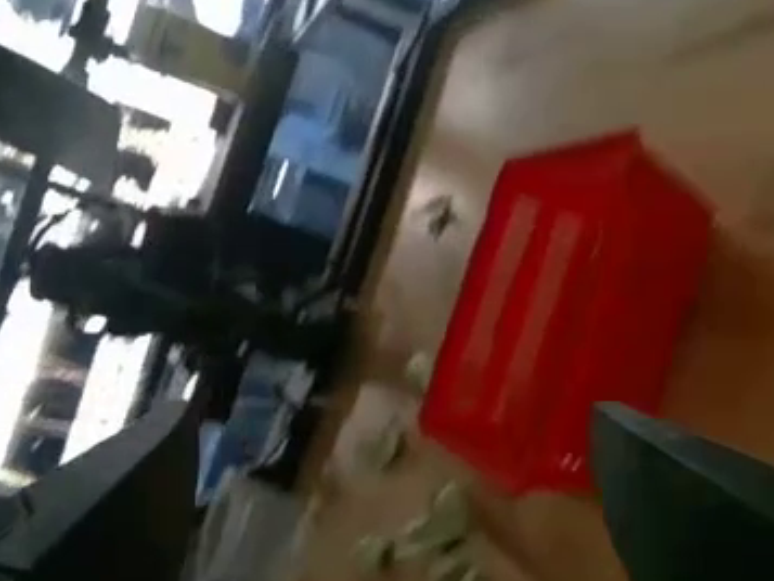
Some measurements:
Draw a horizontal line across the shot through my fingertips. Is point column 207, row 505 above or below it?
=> Below
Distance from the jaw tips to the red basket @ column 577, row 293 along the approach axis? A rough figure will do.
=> Around 17 cm
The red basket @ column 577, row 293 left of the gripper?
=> Nope
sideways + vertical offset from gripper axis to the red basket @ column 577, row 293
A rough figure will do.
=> 9 cm right; 4 cm down
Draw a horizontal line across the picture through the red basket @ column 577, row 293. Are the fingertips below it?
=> Yep
